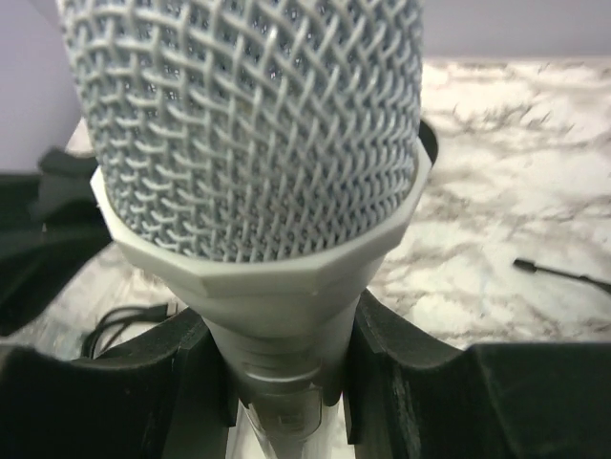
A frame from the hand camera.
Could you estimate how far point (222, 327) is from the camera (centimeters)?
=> Estimated at 7.7 centimetres.
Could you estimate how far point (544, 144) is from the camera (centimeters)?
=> Estimated at 46.7 centimetres.
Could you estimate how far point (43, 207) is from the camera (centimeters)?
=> Estimated at 19.9 centimetres.
